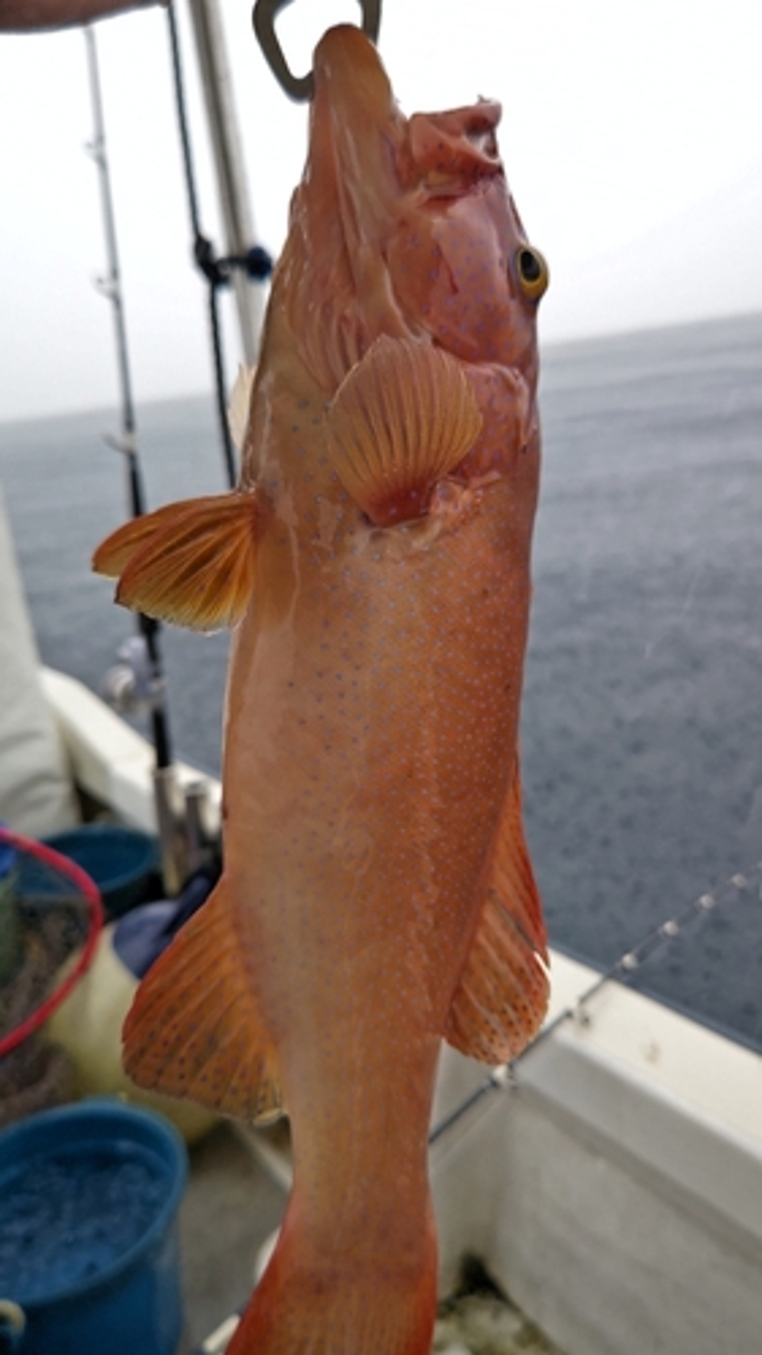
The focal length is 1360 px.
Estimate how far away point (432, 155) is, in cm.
92.8
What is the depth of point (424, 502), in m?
0.911
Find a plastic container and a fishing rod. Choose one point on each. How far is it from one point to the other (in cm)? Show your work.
Plastic container: pixel (112, 863), depth ~ 255.3 cm
Fishing rod: pixel (126, 443), depth ~ 194.7 cm
Gap in the image plane ~ 69.9 cm
Depth gap = 255.3 - 194.7 = 60.6 cm
Total distance = sqrt(gap in the image plane**2 + depth gap**2) = sqrt(69.9**2 + 60.6**2) = 92.5 cm
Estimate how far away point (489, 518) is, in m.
0.937
